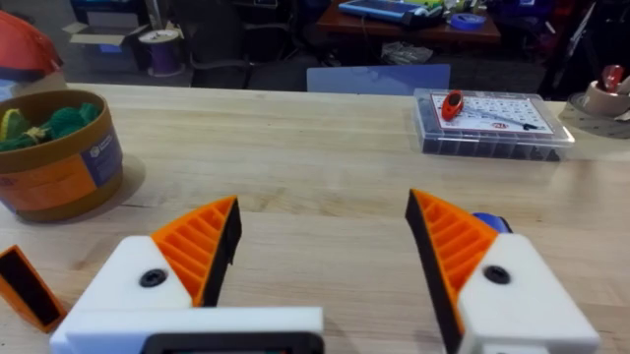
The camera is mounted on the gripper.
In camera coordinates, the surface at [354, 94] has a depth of 63.8 cm.
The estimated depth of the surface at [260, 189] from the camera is 43.8 cm.
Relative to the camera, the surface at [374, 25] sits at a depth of 133.7 cm.
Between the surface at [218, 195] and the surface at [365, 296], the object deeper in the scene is the surface at [218, 195].
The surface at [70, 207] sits 38.6 cm from the camera.
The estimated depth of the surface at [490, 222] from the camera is 34.5 cm.
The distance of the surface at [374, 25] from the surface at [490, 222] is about 115.8 cm.
